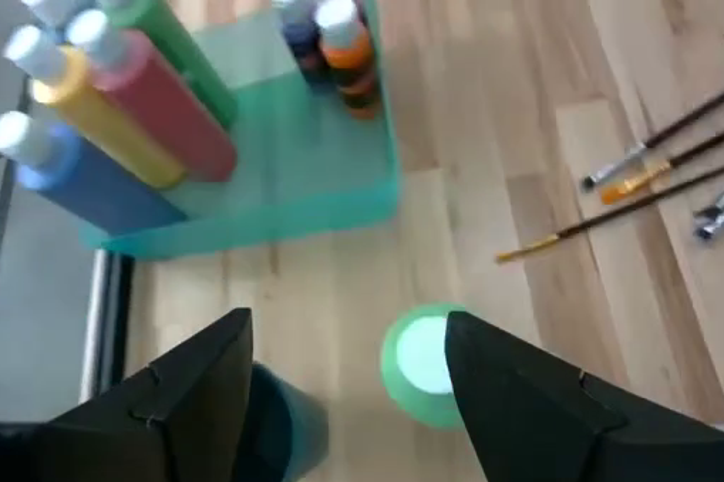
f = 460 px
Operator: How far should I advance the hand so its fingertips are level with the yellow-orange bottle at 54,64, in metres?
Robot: 0.232 metres forward.
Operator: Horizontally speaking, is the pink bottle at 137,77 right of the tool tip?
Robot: No.
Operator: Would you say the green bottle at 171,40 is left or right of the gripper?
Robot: Left, no doubt.
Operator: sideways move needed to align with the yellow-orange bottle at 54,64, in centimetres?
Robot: Maybe 18.0 centimetres left.
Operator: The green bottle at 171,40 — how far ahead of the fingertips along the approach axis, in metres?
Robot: 0.284 metres ahead.
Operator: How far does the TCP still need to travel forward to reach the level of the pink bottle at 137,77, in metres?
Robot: 0.223 metres in the pointing direction.
